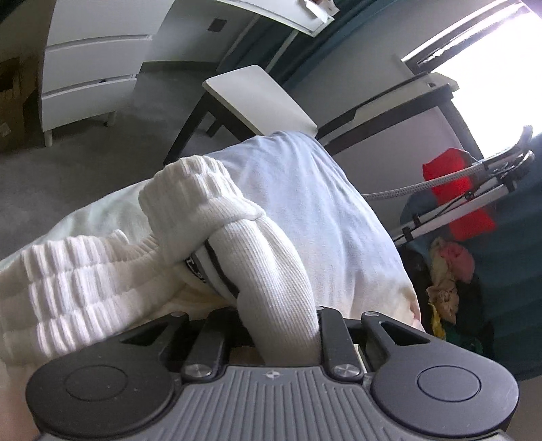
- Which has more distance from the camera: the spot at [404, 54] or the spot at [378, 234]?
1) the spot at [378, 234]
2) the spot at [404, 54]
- 2)
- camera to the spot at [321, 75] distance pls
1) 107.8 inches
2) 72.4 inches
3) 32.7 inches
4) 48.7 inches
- 4)
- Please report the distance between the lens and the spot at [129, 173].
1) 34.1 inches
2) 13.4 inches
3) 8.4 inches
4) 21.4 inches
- 1)
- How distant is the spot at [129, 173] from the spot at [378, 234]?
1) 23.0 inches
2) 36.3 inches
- 2)
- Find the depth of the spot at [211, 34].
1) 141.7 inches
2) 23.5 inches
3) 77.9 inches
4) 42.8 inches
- 4)
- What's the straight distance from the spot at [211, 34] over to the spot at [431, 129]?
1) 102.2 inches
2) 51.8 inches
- 2)
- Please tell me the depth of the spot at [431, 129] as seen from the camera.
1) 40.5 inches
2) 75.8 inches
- 1)
